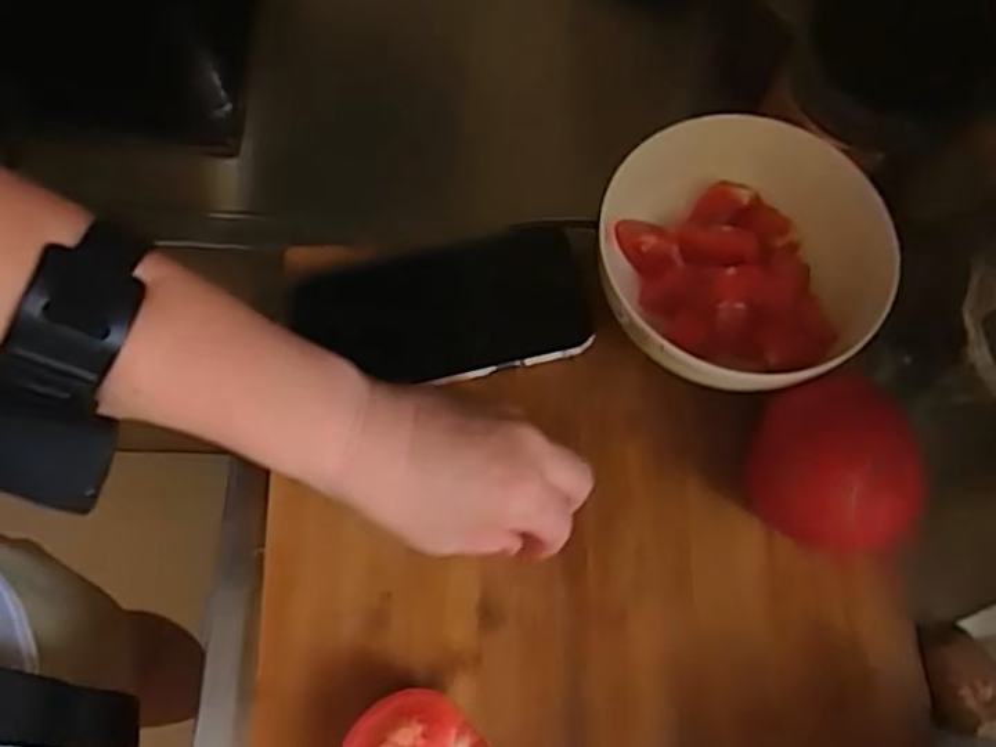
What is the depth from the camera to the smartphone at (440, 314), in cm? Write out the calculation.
Edges: (292, 330), (578, 266)
Actual size across the line of sight ≈ 16.3 cm
Size in pixels = √((578 − 292)² + (330 − 266)²) = 293 px
Focal length ≈ 820 px
Distance from the camera = focal length × actual size ÷ size in pixels = 820 × 16.3 ÷ 293 = 45.6 cm
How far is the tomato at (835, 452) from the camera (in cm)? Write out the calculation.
Edges: (746, 464), (924, 464)
Actual size across the line of sight ≈ 8.7 cm
Size in pixels = 924 − 746 = 178 px
Distance from the camera = focal length × actual size ÷ size in pixels = 820 × 8.7 ÷ 178 = 40.1 cm
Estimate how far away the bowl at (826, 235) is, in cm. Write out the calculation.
Edges: (599, 252), (901, 252)
Actual size across the line of sight ≈ 16.3 cm
Size in pixels = 901 − 599 = 302 px
Distance from the camera = focal length × actual size ÷ size in pixels = 820 × 16.3 ÷ 302 = 44.3 cm
